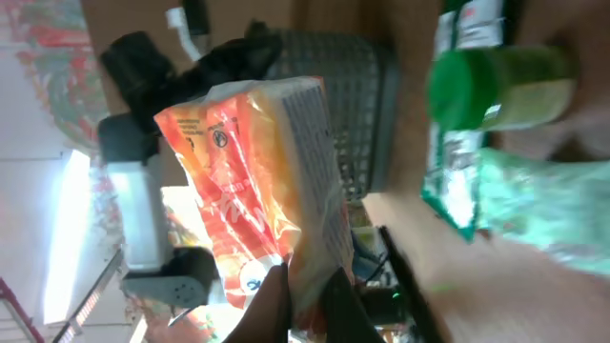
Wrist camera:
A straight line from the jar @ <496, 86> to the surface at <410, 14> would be 14 inches long.
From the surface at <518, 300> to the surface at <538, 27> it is 10 inches.
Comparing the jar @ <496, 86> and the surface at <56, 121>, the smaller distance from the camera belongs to the jar @ <496, 86>.
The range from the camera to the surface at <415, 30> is 20 inches.
